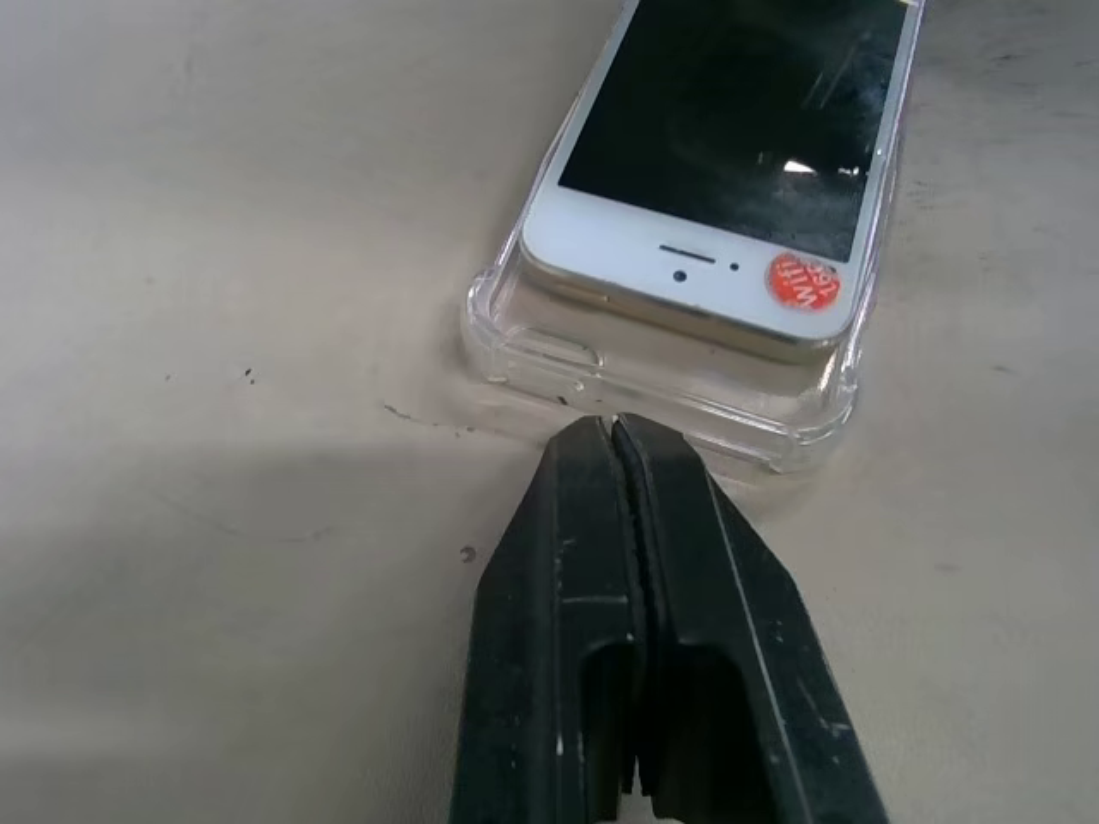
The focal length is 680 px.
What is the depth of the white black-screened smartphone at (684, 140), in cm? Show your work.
True span ≈ 5.5 cm
Endpoints: (571, 118), (887, 180)
Apparent span = √((887 - 571)² + (180 - 118)²) = 322 px
Distance = focal length × true span / apparent span = 680 × 5.5 / 322 = 11.6 cm
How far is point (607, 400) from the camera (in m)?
0.11
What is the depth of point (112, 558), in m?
0.10
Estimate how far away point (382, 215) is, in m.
0.12
